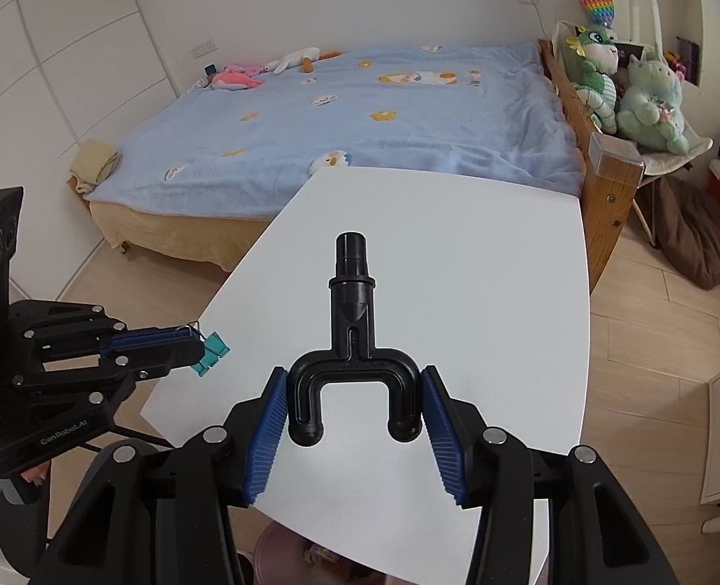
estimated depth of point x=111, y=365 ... 11.6 cm.
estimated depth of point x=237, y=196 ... 60.3 cm.
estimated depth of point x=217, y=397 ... 23.5 cm.
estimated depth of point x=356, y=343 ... 11.5 cm.
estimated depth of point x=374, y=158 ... 50.9 cm.
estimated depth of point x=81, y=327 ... 12.7 cm.
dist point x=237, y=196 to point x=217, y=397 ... 48.4 cm.
